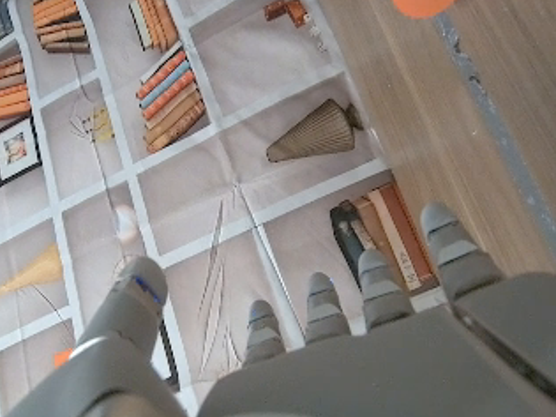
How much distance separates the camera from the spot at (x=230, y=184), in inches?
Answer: 21.8
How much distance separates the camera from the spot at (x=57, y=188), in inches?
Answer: 23.8
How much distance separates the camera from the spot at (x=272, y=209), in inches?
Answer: 21.0
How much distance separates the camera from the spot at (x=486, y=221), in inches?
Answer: 12.7
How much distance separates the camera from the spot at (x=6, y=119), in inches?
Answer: 26.5
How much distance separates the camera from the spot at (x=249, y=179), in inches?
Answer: 21.7
